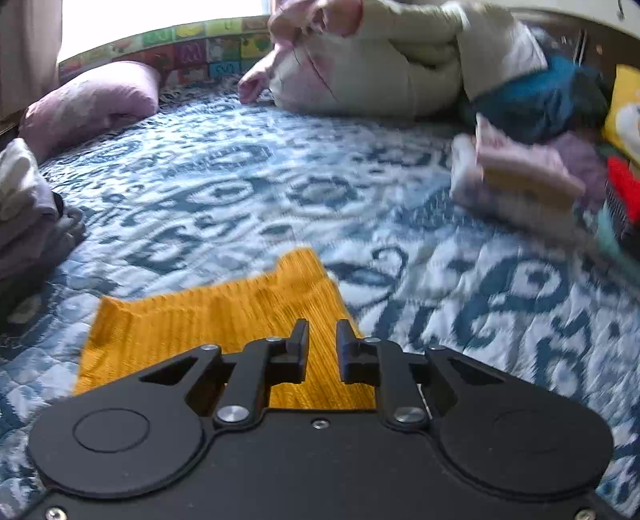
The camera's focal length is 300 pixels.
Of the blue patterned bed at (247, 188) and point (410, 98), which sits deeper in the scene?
That would be point (410, 98).

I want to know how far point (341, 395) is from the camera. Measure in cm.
15.1 centimetres.

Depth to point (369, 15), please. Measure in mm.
It's 499 millimetres away.

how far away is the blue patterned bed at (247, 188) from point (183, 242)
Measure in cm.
My estimate is 13.4 centimetres.

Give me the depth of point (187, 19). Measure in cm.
103.9 centimetres, roughly.

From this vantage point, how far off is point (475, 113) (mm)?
The depth is 682 millimetres.

